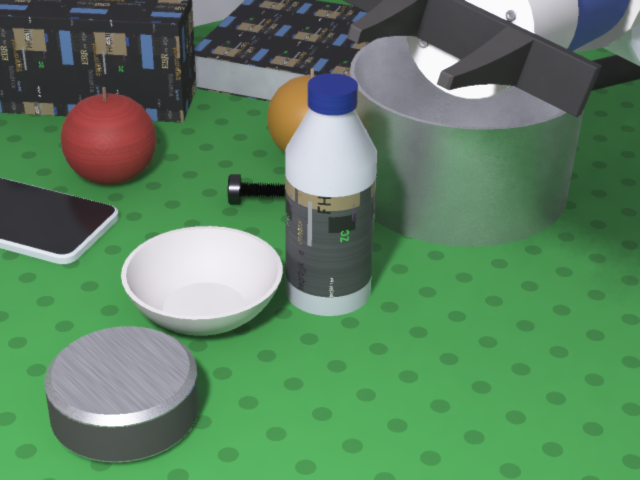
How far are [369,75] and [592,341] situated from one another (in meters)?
0.28

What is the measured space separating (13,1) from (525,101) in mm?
421

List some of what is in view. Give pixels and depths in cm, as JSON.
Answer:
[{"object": "can", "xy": [122, 394], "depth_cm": 64.4}, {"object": "bowl", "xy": [202, 278], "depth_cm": 78.5}]

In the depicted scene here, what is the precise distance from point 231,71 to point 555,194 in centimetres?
31.8

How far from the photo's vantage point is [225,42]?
1.03 metres

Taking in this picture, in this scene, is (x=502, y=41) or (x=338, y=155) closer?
(x=502, y=41)

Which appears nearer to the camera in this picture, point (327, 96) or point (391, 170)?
point (327, 96)

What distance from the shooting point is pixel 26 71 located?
0.96 metres

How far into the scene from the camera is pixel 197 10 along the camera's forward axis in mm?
1408

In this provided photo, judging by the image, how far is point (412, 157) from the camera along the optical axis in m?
0.80

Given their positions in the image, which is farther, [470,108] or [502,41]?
[470,108]

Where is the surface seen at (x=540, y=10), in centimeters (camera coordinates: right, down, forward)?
(9.3, -9.7, 49.7)

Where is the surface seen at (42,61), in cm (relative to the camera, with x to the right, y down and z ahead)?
(-22.5, -14.5, 95.6)

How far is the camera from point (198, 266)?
2.581 ft

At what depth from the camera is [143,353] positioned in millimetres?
673

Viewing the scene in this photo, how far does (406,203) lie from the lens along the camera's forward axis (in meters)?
0.83

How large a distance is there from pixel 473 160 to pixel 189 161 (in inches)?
9.67

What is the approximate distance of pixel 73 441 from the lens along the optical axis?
2.112 feet
